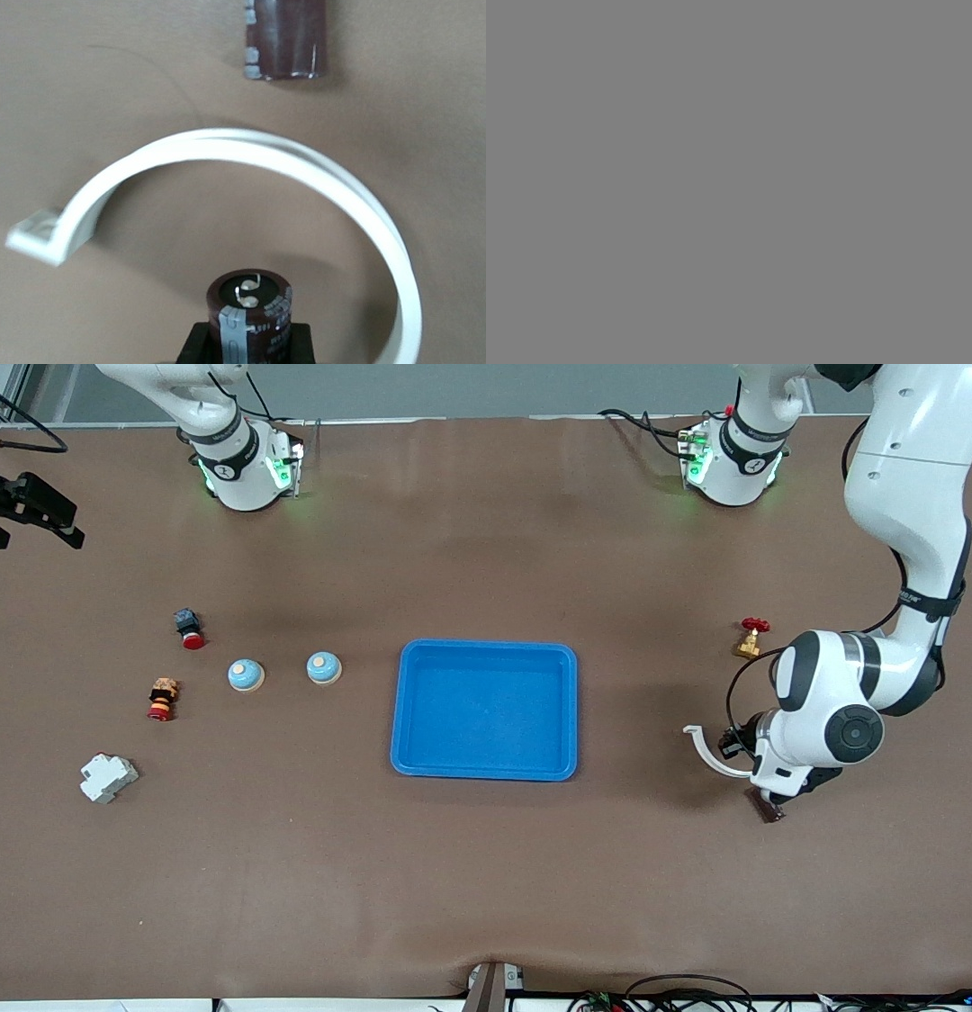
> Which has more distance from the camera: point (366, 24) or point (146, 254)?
Point (146, 254).
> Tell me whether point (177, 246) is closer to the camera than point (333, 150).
No.
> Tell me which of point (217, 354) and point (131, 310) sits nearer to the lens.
Point (217, 354).
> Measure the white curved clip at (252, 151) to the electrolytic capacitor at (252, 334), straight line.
2.4 inches.
